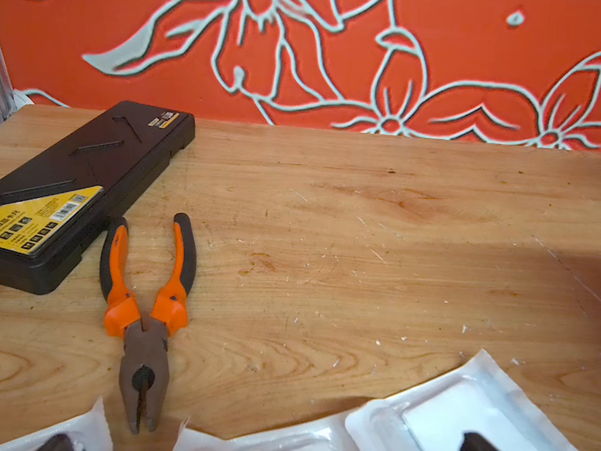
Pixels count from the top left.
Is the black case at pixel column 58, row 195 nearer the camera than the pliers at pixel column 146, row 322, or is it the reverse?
pliers
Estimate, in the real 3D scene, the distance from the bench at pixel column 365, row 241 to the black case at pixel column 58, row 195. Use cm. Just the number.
24.3
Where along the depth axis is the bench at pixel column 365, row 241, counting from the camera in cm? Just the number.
31.8
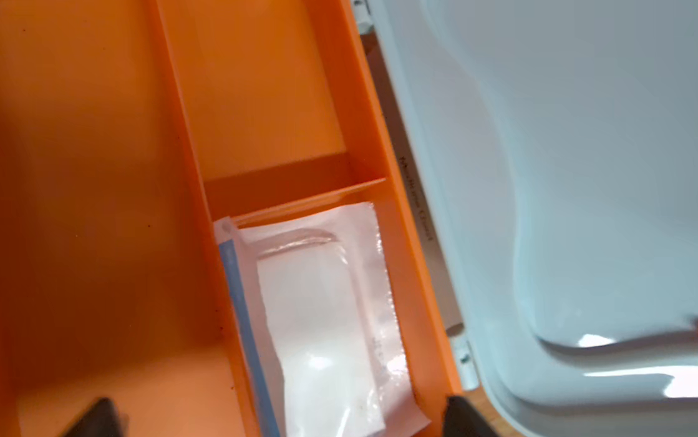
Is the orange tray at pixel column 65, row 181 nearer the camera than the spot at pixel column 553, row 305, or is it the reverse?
orange tray at pixel column 65, row 181
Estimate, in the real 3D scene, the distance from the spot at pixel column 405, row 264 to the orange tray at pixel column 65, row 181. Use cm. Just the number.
13.5
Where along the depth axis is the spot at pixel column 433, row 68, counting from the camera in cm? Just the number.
18.8
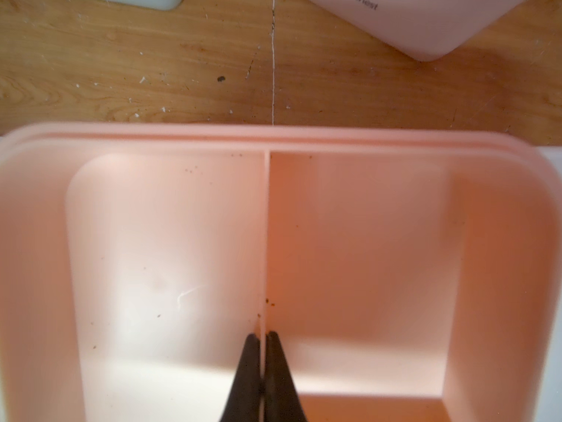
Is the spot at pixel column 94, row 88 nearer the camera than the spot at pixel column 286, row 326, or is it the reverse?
spot at pixel column 286, row 326
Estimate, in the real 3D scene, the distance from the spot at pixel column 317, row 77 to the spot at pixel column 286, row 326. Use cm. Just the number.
20.5
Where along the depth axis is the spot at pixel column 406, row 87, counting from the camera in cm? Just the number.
23.8
